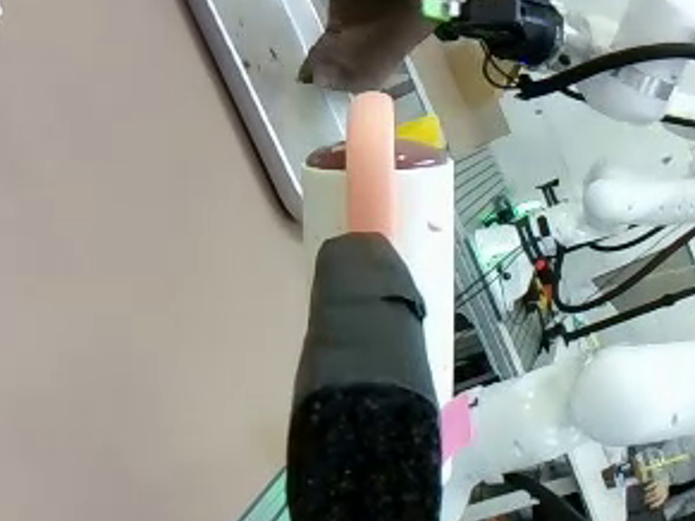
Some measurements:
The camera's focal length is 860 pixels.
Input: What's the range from the camera to pixel (395, 469)? (in centimetres) Answer in JSON.
Output: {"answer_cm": 9.5}
Input: Is it more than 29 centimeters from the camera to pixel (53, 378)? Answer in JSON.
Output: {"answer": true}
Input: Would you say pixel (502, 221) sits under 120 centimeters away from the camera? Answer in JSON.
Output: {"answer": false}
